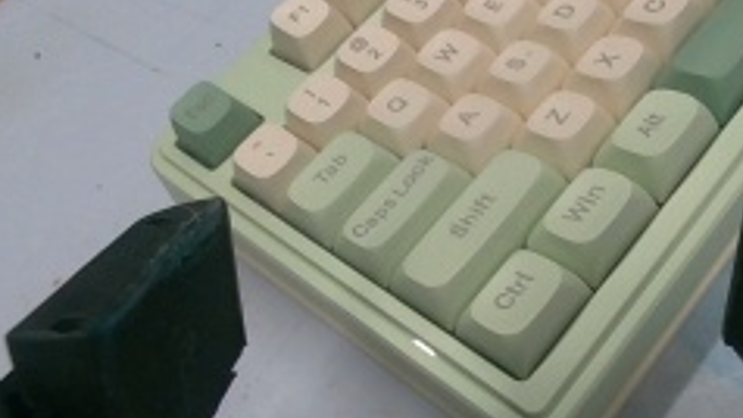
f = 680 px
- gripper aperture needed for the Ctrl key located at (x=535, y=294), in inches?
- ~0.9 in
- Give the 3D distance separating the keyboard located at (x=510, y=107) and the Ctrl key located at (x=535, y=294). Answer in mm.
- ~52 mm
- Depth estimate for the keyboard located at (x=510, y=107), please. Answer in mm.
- ~158 mm
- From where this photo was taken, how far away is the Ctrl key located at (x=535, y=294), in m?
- ~0.128 m
